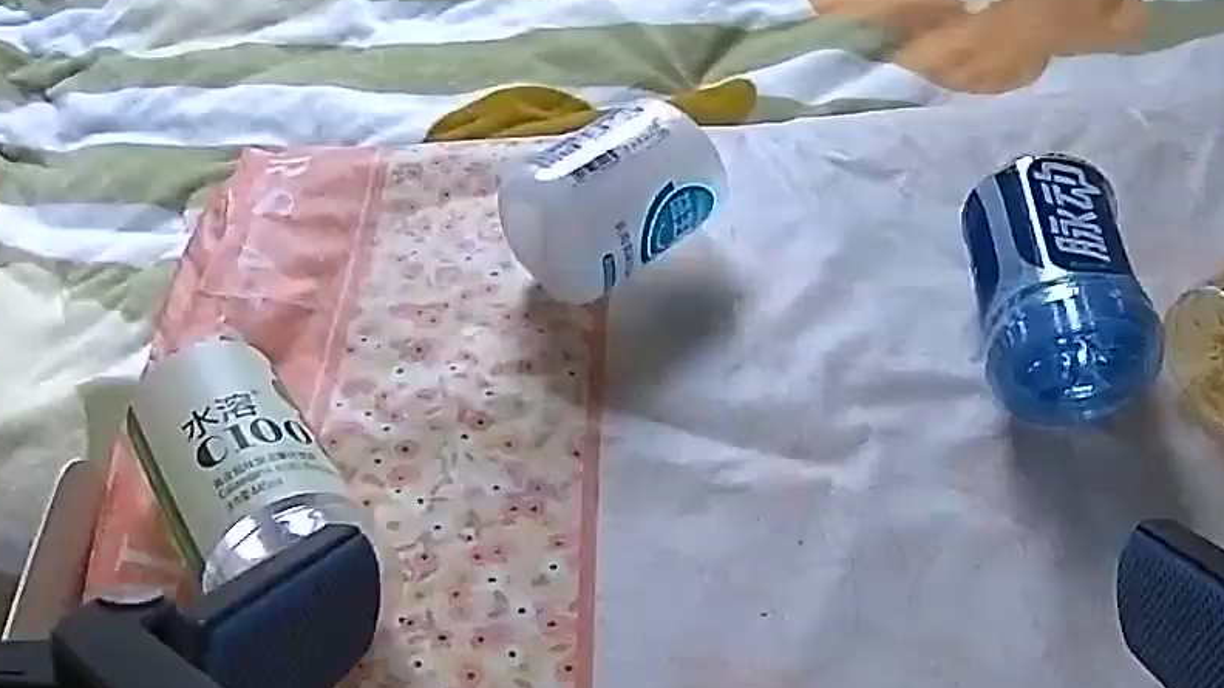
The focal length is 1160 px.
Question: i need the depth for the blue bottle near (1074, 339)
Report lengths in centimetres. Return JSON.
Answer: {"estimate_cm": 38.3}

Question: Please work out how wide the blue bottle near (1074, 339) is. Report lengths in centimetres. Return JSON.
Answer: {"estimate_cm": 5.6}

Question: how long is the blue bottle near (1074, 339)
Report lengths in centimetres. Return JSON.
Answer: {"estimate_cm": 10.1}

